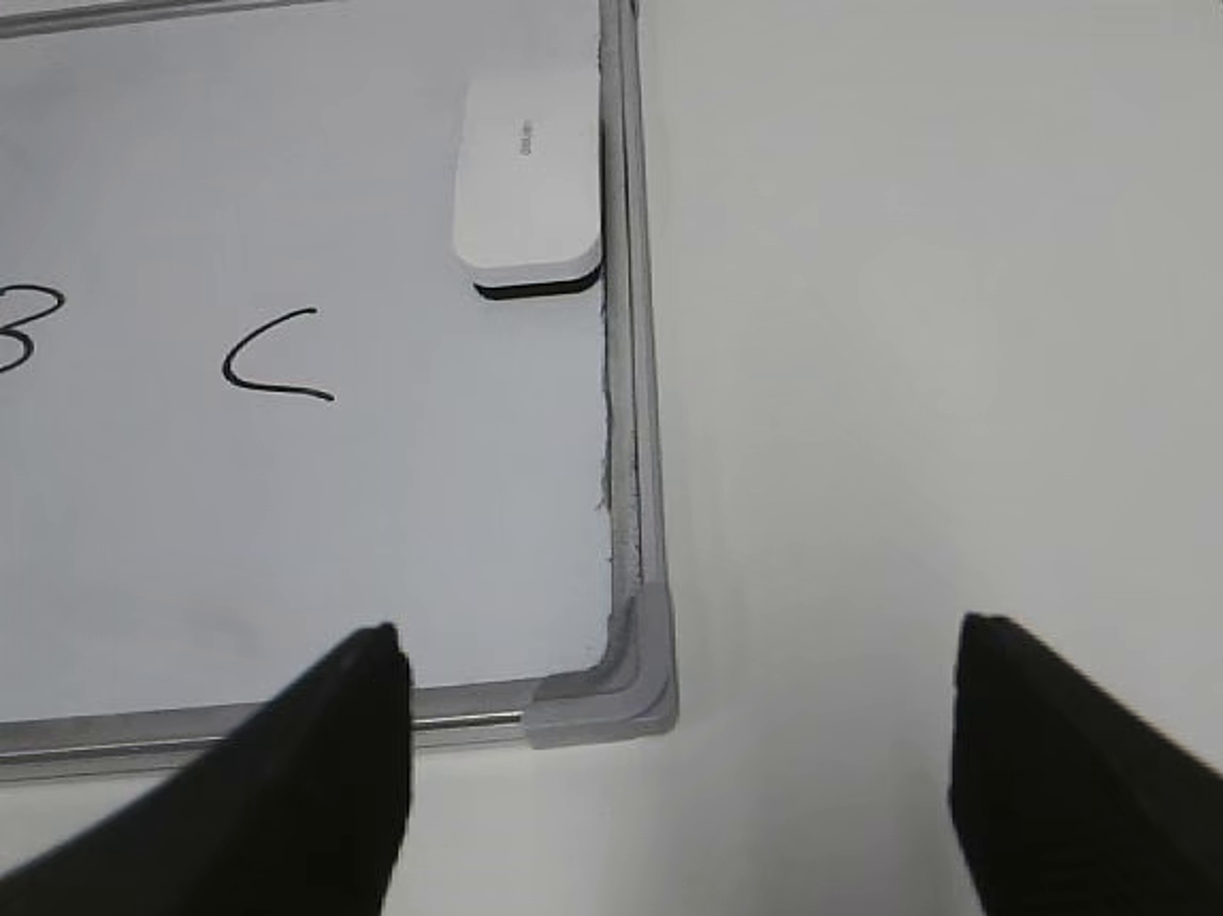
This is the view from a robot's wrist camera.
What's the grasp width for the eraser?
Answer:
2.5 inches
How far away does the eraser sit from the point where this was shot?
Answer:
17.2 inches
